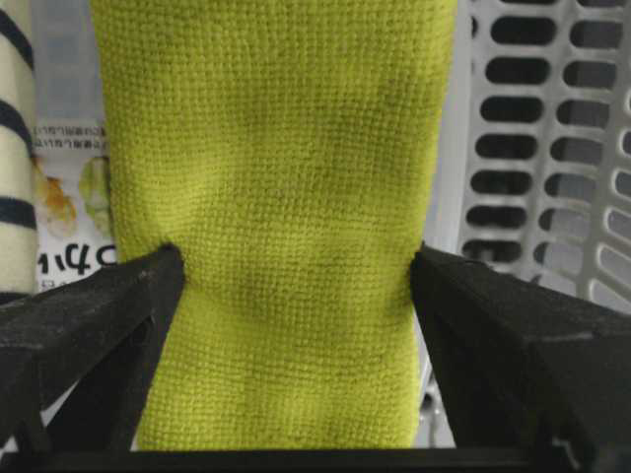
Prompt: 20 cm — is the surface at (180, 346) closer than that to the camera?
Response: Yes

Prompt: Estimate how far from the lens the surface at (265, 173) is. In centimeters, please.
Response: 15.1 cm

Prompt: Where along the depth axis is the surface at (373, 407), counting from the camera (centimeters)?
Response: 15.8 cm

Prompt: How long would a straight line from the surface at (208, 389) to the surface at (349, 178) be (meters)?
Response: 0.064 m

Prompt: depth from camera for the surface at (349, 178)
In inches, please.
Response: 5.9 in

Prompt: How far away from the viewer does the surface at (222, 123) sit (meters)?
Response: 0.148 m

